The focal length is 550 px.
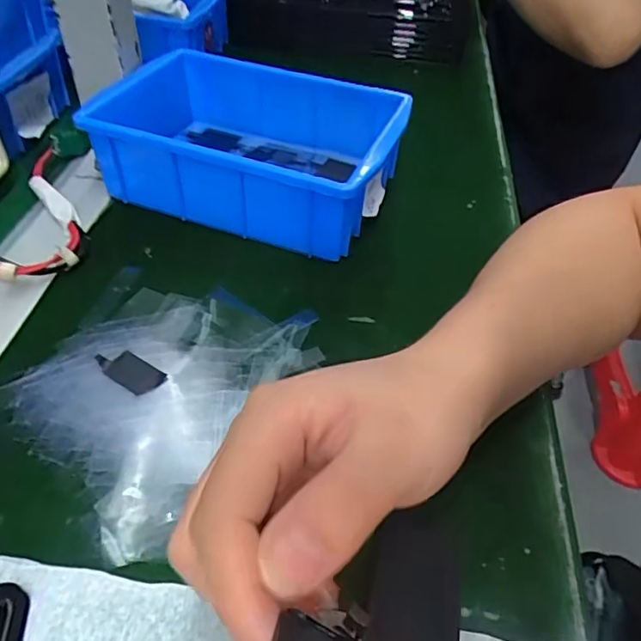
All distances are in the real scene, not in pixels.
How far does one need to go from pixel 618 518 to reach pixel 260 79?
1.04 m

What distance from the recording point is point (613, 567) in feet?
1.44

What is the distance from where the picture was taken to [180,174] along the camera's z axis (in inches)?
13.93

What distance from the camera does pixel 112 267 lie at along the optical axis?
35.1 cm

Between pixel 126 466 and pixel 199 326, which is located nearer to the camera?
pixel 126 466

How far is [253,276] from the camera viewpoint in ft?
1.15

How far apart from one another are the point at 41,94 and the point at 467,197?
16.46 inches

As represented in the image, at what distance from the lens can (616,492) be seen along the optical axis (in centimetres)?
104.6

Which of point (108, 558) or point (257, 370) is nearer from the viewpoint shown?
point (108, 558)

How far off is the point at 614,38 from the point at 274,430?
1.901 ft

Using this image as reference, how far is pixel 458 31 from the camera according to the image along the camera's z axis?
1.867 ft

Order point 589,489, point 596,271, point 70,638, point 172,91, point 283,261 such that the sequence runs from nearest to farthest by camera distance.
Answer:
point 70,638 < point 596,271 < point 283,261 < point 172,91 < point 589,489

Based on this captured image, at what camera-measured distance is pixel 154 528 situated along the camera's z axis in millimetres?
240

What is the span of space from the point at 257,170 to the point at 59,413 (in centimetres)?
17.1

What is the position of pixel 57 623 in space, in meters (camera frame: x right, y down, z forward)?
(-0.102, 0.118, 0.214)

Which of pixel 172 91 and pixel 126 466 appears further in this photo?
pixel 172 91

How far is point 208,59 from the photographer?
42.4 cm

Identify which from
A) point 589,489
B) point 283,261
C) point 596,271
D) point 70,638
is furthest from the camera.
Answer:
point 589,489

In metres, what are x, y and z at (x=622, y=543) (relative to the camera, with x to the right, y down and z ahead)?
(0.573, 0.423, 1.046)

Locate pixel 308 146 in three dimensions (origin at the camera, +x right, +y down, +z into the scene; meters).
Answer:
(-0.009, -0.136, 0.432)

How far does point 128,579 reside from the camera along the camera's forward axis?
225 millimetres

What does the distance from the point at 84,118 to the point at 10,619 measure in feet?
0.93

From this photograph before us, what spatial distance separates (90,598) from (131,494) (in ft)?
0.14
